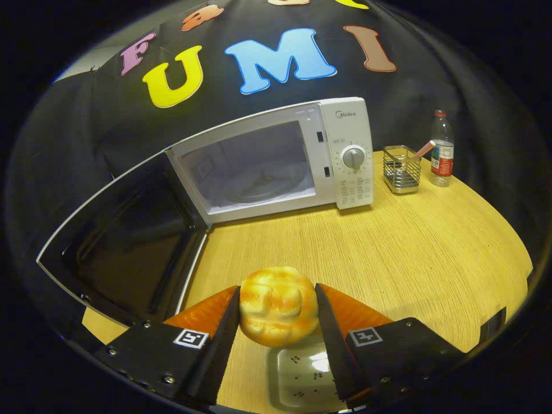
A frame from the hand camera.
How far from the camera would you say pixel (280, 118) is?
Approximately 0.272 meters.
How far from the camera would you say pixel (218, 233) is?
Approximately 0.422 meters.
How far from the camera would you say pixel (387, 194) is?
Approximately 0.381 meters.
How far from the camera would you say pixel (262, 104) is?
Approximately 0.578 meters.
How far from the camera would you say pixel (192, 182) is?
Approximately 0.380 meters.
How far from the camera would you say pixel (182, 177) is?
Approximately 0.359 meters.
